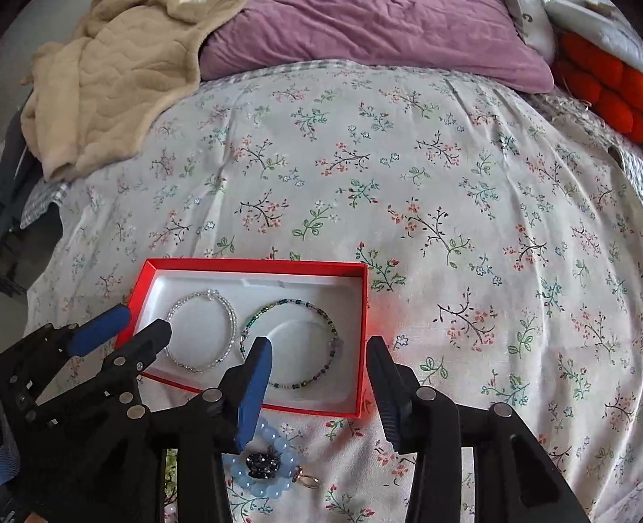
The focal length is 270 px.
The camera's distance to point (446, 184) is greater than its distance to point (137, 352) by 13.6 cm.
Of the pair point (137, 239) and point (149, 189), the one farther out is point (149, 189).
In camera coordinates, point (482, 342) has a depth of 17.4 cm.
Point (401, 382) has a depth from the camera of 8.1 cm.
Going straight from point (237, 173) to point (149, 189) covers 15.7 cm.
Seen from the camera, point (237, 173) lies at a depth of 30.3 cm.
